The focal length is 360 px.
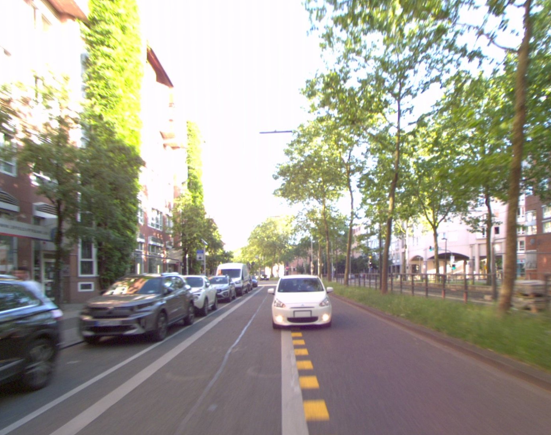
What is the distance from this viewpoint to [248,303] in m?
20.0

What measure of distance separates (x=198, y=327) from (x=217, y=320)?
161 centimetres

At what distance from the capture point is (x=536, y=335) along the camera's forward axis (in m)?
6.06

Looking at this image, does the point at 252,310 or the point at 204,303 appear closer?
the point at 204,303

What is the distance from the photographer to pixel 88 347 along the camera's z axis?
8.28 metres

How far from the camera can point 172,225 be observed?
1601 inches

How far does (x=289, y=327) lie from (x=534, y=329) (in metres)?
5.47

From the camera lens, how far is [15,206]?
17.5 meters

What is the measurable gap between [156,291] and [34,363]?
210 inches

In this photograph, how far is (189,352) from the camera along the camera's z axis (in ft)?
25.3

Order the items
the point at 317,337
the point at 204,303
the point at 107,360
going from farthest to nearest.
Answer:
the point at 204,303 → the point at 317,337 → the point at 107,360

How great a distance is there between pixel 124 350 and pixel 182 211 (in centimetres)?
3385

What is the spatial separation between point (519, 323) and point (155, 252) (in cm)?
3252

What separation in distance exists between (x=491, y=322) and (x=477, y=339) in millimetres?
678

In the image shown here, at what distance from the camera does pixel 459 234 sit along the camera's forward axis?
65201 mm

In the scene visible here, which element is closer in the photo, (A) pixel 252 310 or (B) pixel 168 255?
(A) pixel 252 310

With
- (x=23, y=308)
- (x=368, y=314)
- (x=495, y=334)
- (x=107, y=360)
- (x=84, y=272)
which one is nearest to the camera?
(x=23, y=308)

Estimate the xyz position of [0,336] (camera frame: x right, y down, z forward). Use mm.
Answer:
(-3371, 1491, 4600)

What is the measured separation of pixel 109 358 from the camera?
7571mm

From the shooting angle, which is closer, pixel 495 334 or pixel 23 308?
pixel 23 308

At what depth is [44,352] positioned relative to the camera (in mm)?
5402

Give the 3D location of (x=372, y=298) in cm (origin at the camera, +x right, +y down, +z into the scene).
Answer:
(416, 344, 1461)

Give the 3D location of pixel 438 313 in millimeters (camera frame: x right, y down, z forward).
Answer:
(4307, 2511, 8861)
